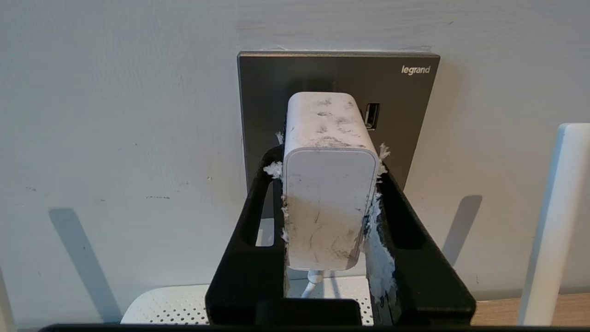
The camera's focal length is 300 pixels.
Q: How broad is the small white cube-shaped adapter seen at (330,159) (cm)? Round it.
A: 3 cm
